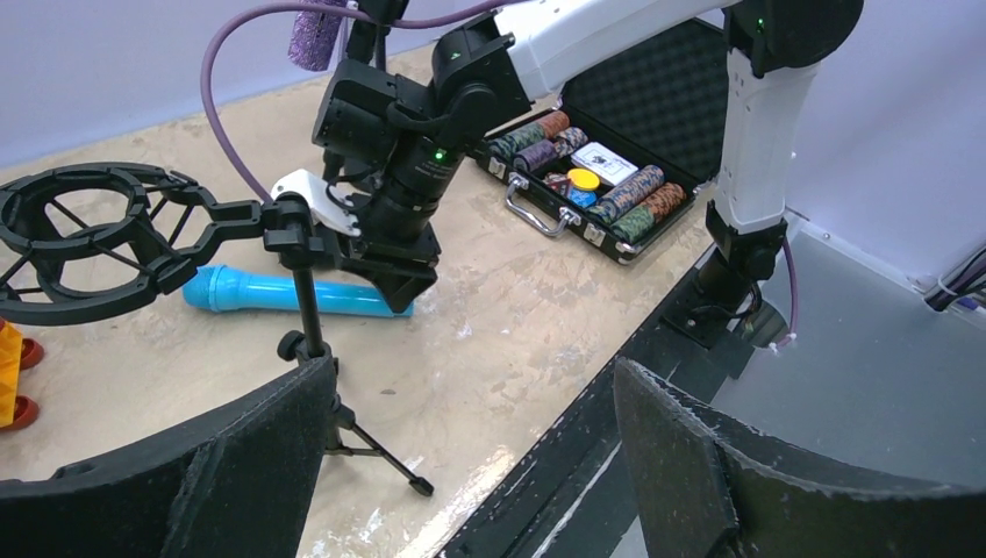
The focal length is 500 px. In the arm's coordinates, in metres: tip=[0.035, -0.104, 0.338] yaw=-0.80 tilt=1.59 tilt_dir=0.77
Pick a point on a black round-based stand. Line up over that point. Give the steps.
Black round-based stand: at (165, 264)
Going straight down, the gripper lands: below the picture
Gap right in the picture ≈ -0.130 m
Gap up in the picture ≈ 0.068 m
Picture right, in the arm's axes = (cos(yaw), sin(yaw)) = (cos(-0.80), sin(-0.80)) = (0.697, -0.717)
Picture up, in the arm's axes = (-sin(yaw), cos(yaw)) = (0.717, 0.697)
Move = gap right × picture right + gap up × picture up = -0.130 × (0.697, -0.717) + 0.068 × (0.717, 0.697) = (-0.042, 0.141) m
Goal = tip + move = (0.035, -0.104) + (-0.042, 0.141) = (-0.007, 0.037) m
Length of the move = √((-0.042)² + 0.141²) = 0.147 m
Lined up before the move (within 0.02 m)? 0.147 ≥ 0.02, so no
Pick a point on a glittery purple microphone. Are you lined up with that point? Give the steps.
Glittery purple microphone: at (316, 26)
Going straight down, the gripper lands: below the picture
Gap right in the picture ≈ -0.145 m
Gap up in the picture ≈ 0.383 m
Picture right, in the arm's axes = (cos(yaw), sin(yaw)) = (cos(-0.80), sin(-0.80)) = (0.697, -0.717)
Picture up, in the arm's axes = (-sin(yaw), cos(yaw)) = (0.717, 0.697)
Move = gap right × picture right + gap up × picture up = -0.145 × (0.697, -0.717) + 0.383 × (0.717, 0.697) = (0.174, 0.371) m
Goal = tip + move = (0.035, -0.104) + (0.174, 0.371) = (0.209, 0.267) m
Length of the move = √(0.174² + 0.371²) = 0.410 m
Lined up (within 0.02 m)? 0.410 ≥ 0.02, so no
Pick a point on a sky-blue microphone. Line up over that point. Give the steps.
Sky-blue microphone: at (223, 290)
Going straight down, the gripper lands: below the picture
Gap right in the picture ≈ -0.229 m
Gap up in the picture ≈ 0.258 m
Picture right, in the arm's axes = (cos(yaw), sin(yaw)) = (cos(-0.80), sin(-0.80)) = (0.697, -0.717)
Picture up, in the arm's axes = (-sin(yaw), cos(yaw)) = (0.717, 0.697)
Move = gap right × picture right + gap up × picture up = -0.229 × (0.697, -0.717) + 0.258 × (0.717, 0.697) = (0.025, 0.344) m
Goal = tip + move = (0.035, -0.104) + (0.025, 0.344) = (0.060, 0.240) m
Length of the move = √(0.025² + 0.344²) = 0.345 m
Lined up before the move (within 0.02 m)? 0.345 ≥ 0.02, so no
